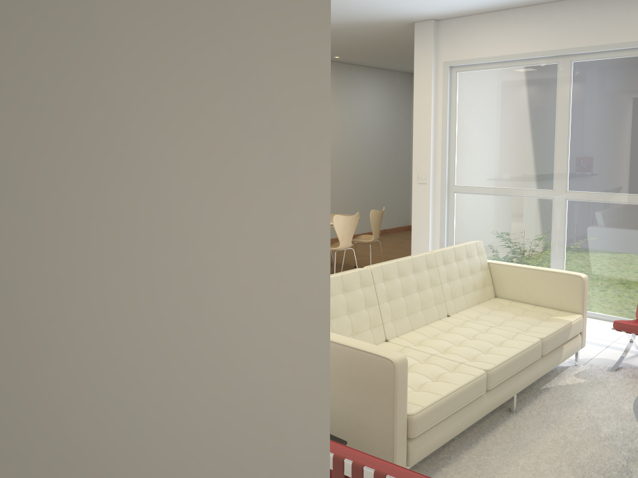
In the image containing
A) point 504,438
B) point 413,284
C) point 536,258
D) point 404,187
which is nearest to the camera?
point 504,438

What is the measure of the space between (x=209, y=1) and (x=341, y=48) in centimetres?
902

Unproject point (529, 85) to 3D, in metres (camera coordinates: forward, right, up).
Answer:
(6.22, 2.23, 1.63)

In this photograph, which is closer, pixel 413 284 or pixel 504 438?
pixel 504 438

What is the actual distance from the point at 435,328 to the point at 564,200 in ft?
8.88

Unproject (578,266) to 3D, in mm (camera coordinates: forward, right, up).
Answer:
(6128, 2654, -277)

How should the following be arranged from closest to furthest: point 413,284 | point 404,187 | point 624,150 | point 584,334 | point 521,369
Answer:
point 521,369 → point 413,284 → point 584,334 → point 624,150 → point 404,187

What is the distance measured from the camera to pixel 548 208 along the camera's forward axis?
6257mm

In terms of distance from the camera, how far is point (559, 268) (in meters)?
6.25

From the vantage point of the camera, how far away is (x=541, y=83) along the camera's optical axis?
6.14 metres

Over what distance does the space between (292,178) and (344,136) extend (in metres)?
10.5

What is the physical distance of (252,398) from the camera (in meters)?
0.23

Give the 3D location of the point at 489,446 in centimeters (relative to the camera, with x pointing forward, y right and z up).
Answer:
(353, 99, -119)

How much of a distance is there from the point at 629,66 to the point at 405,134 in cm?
648

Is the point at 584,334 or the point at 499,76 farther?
the point at 499,76

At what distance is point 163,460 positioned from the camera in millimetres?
205

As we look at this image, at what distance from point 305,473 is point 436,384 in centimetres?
320

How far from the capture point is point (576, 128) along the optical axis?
19.5 ft

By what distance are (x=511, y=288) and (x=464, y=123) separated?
2481 mm

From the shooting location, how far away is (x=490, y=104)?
6549mm

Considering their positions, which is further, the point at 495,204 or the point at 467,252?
the point at 495,204

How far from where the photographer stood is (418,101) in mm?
6985

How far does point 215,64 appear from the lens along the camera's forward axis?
0.20 m
